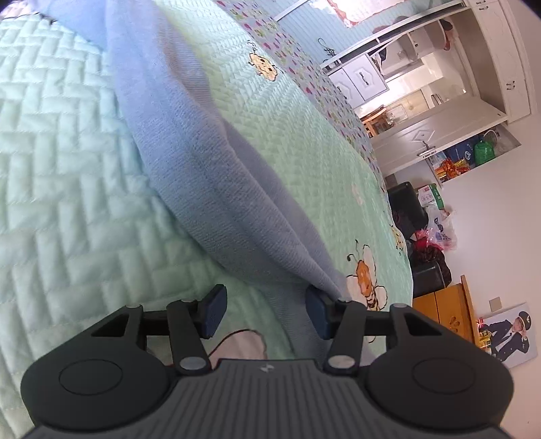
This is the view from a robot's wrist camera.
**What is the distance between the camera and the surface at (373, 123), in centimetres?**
396.0 centimetres

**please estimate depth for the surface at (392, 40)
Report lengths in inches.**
56.2 inches

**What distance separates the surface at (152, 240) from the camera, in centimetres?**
14.0 centimetres

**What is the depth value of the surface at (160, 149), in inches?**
5.3 inches

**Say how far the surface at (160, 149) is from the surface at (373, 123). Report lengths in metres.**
4.666 metres

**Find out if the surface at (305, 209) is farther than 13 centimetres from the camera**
yes

